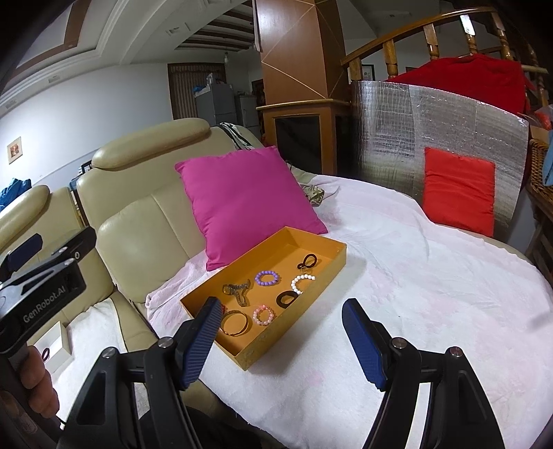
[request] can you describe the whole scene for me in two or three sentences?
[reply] a black gripper reaches in over a bed or couch covered with a white sheet, where an open cardboard-coloured box holds several bracelets and rings. a bright pink pillow leans against cream padded seating behind the box, and a red cushion rests against a shiny silver panel on the right. further back there's a wooden railing with red fabric by it and a tall brown wooden cabinet.
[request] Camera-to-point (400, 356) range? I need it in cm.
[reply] From the lens, point (400, 356) is about 6.6cm away.
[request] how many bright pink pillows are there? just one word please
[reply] one
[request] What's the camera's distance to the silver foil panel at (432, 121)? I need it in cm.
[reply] The silver foil panel at (432, 121) has a depth from the camera of 71.3cm.
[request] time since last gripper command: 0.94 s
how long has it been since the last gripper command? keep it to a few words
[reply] 0.94 s
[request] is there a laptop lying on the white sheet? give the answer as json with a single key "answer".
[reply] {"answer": "no"}
